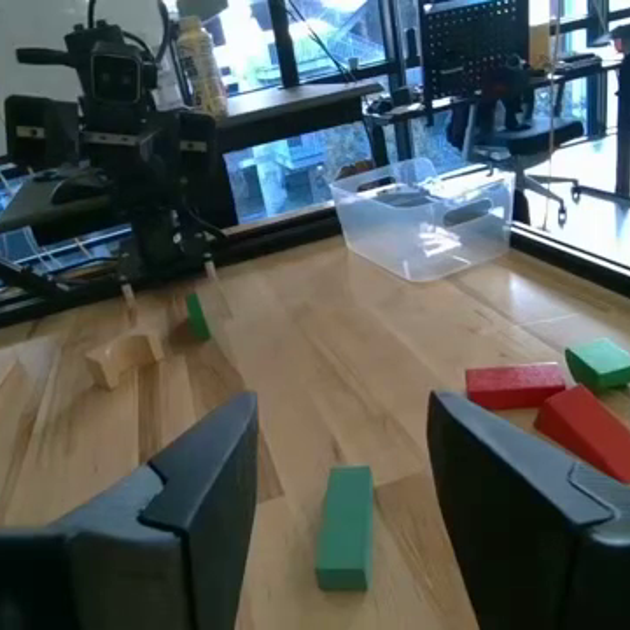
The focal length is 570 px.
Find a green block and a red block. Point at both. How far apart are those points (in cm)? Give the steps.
Green block: at (345, 527), depth ≈ 29.4 cm
Red block: at (574, 420), depth ≈ 32.6 cm
Offset in the image plane ≈ 14.4 cm
Depth offset = 32.6 − 29.4 = 3.2 cm
Straight-line distance = √(offset in the image plane² + depth offset²) = √(14.4² + 3.2²) = 14.8 cm
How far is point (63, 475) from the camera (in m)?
0.401
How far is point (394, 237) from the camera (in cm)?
57.5
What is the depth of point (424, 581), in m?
0.270
